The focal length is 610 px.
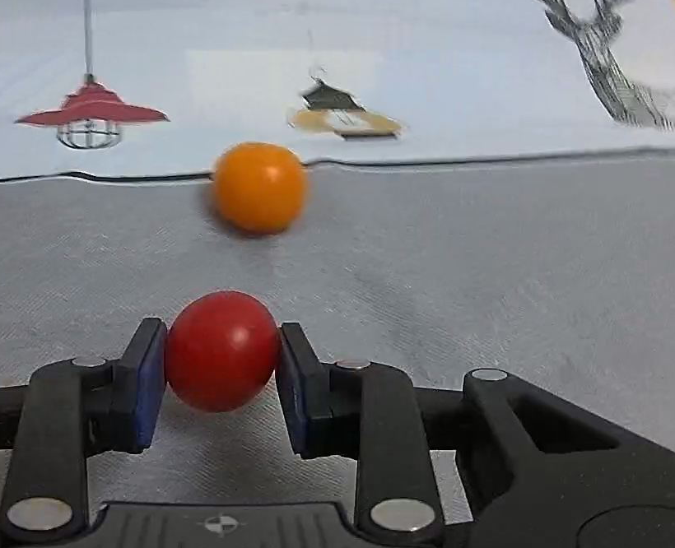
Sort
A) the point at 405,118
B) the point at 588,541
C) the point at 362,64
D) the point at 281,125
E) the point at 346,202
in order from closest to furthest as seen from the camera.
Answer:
the point at 588,541
the point at 346,202
the point at 281,125
the point at 405,118
the point at 362,64

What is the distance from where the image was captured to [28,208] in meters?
0.22

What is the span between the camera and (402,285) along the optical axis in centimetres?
22.2

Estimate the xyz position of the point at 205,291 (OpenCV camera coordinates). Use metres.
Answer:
(-0.044, 0.006, 0.205)

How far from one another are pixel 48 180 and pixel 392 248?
0.15 metres

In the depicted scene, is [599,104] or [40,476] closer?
[40,476]

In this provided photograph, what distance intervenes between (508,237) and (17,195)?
8.17 inches

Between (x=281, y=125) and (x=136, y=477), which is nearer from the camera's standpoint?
(x=136, y=477)

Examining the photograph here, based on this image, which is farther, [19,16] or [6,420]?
[19,16]

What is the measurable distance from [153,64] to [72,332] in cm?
20.6

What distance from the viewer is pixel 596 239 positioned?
265mm

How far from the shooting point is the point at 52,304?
0.613 feet

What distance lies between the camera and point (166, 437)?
0.16 m

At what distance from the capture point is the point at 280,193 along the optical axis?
22.6cm

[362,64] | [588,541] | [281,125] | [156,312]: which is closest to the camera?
[588,541]

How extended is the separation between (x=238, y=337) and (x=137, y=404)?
35mm

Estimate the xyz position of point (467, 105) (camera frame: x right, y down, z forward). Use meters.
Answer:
(0.080, -0.098, 0.354)

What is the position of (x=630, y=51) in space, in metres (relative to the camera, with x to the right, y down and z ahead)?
(0.240, -0.164, 0.427)

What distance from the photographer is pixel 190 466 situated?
0.15m

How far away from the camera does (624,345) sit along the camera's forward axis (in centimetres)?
21.1

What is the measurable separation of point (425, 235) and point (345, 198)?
0.04m

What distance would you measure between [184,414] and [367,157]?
16.6 cm

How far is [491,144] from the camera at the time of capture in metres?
0.32
